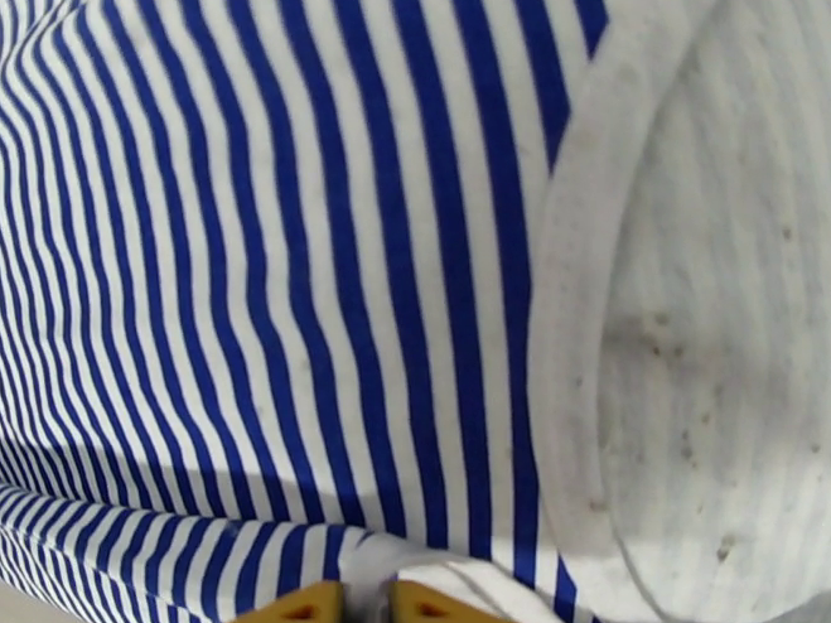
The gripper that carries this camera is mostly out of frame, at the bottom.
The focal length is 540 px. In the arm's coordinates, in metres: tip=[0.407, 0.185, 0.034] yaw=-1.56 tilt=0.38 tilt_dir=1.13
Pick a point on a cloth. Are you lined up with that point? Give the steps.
Cloth: pixel (250, 250)
Where the gripper would land: (388, 603)
Gap right in the image: about -0.033 m
Gap up in the image: about 0.061 m
Image right, in the arm's axes = (cos(yaw), sin(yaw)) = (cos(-1.56), sin(-1.56)) = (0.011, -1.000)
Image up, in the arm's axes = (-sin(yaw), cos(yaw)) = (1.000, 0.011)
Move = gap right * image right + gap up * image up = -0.033 * (0.011, -1.000) + 0.061 * (1.000, 0.011) = (0.061, 0.034) m
New position = tip + move = (0.407, 0.185) + (0.061, 0.034) = (0.468, 0.219) m
Distance to move = sqrt(0.061^2 + 0.034^2) = 0.070 m
Lined up (within 0.02 m)? 0.070 >= 0.02, so no
